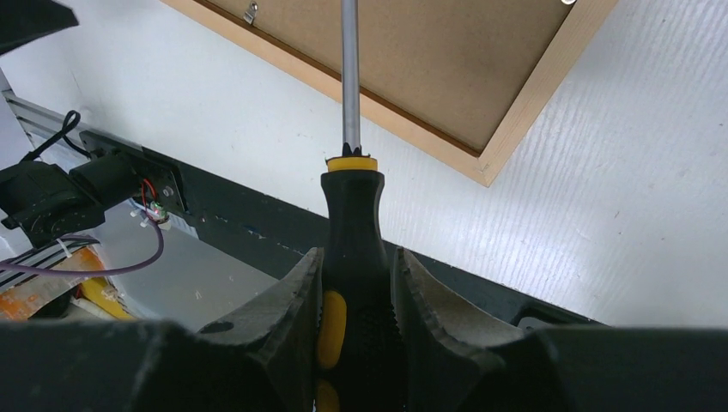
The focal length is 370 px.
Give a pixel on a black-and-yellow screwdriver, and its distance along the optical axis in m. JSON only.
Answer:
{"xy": [352, 223], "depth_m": 0.118}

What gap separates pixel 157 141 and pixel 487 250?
0.390m

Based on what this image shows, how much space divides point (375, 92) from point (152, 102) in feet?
0.920

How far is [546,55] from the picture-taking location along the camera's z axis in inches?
7.66

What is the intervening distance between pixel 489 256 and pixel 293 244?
0.708 ft

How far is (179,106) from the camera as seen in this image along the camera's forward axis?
382 millimetres

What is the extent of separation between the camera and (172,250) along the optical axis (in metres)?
0.587

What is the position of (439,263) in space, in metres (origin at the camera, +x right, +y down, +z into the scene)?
(0.069, 0.051, 0.316)

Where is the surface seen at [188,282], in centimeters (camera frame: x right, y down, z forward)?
(-29.1, 13.3, 62.5)

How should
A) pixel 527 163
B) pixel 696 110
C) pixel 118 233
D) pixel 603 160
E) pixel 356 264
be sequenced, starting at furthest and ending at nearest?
pixel 118 233, pixel 527 163, pixel 603 160, pixel 696 110, pixel 356 264

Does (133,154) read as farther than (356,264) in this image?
Yes

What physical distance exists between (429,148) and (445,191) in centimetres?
3.9

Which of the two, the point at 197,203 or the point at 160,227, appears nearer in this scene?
the point at 197,203

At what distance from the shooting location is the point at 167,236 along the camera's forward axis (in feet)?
1.872

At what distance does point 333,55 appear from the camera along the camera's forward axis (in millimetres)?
253

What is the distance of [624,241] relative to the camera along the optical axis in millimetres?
226

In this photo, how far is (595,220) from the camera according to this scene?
0.228 m

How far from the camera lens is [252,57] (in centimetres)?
29.9
